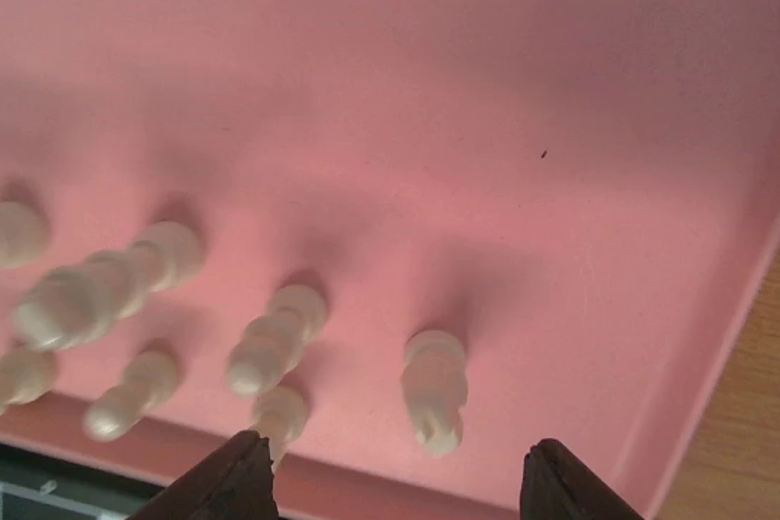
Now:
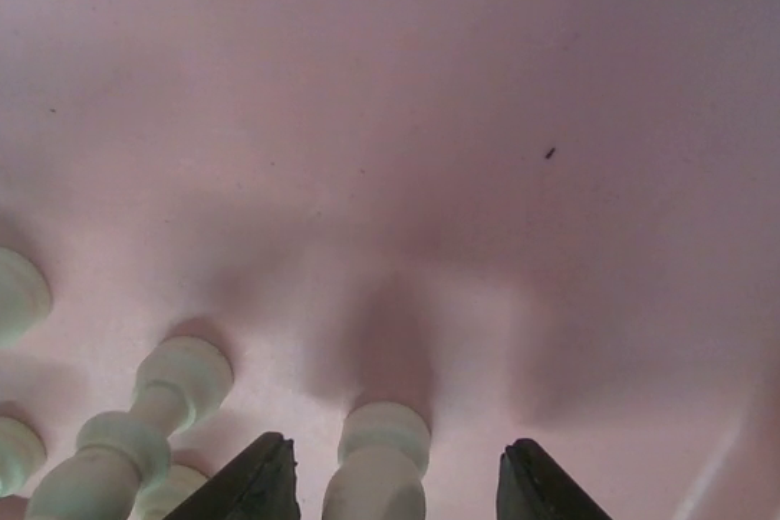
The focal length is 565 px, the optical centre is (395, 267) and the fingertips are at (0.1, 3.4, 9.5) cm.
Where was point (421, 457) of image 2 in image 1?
[460, 367]
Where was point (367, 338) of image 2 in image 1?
[423, 283]
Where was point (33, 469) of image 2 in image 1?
[172, 390]
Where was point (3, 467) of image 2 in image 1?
[158, 383]
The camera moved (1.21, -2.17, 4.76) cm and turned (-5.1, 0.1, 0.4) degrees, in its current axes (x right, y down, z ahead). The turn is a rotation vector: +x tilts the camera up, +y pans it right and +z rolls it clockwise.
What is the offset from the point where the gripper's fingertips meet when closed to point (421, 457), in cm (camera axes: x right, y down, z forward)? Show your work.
Match in image 1: (460, 367)
Lens distortion: small
Corrected for the turn = (460, 367) rotated by (5.1, -0.1, -0.4) degrees = (459, 315)
Parallax in y = 315 - 457 = -142 px
Pixels from centre = 315 - 267 = 48 px
Depth = (focal length * move down - pixels from centre * move ahead) / parallax = (565 * (-2.17) - 48 * 4.76) / (-142) = (-1226.05 - 228.48) / (-142) = -1454.53 / (-142) = 10.2 cm
Right of the camera = (x - centre x) * depth / focal length = (421 - 395) * 10.2 / 565 = 0.5 cm
Down from the camera = (y - centre y) * depth / focal length = (457 - 267) * 10.2 / 565 = 3.4 cm
Offset = (right, down, depth) - fingertips = (0.5, 3.4, 10.2) - (0.1, 3.4, 9.5) = (0.4, 0.0, 0.7) cm
Would the fingertips close on that exact spot? maybe
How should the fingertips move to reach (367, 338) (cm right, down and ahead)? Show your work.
Match in image 1: (423, 283)
Lens distortion: small
Corrected for the turn = (423, 283) rotated by (5.1, -0.1, -0.4) degrees = (422, 232)
Parallax in y = 232 - 338 = -106 px
Pixels from centre = 232 - 267 = -35 px
Depth = (focal length * move down - pixels from centre * move ahead) / parallax = (565 * (-2.17) - (-35) * 4.76) / (-106) = (-1226.05 - (-166.6)) / (-106) = -1059.45 / (-106) = 10.0 cm
Right of the camera = (x - centre x) * depth / focal length = (367 - 395) * 10.0 / 565 = -0.5 cm
Down from the camera = (y - centre y) * depth / focal length = (338 - 267) * 10.0 / 565 = 1.3 cm
Offset = (right, down, depth) - fingertips = (-0.5, 1.3, 10.0) - (0.1, 3.4, 9.5) = (-0.6, -2.1, 0.5) cm
Would the fingertips close on that exact spot? maybe
